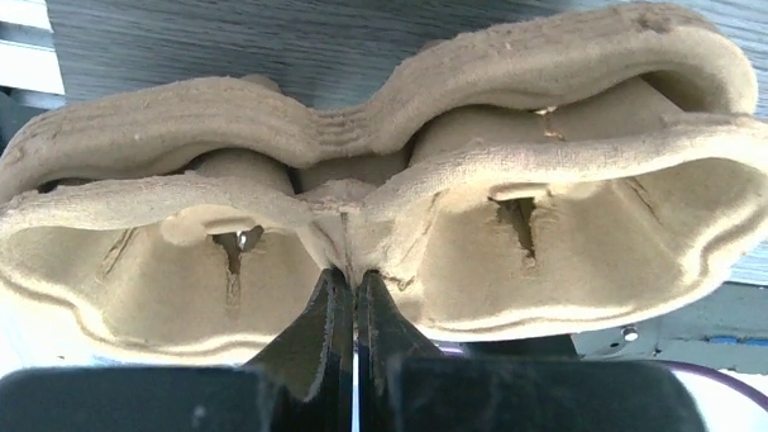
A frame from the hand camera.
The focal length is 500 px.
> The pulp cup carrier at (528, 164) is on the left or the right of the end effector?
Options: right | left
right
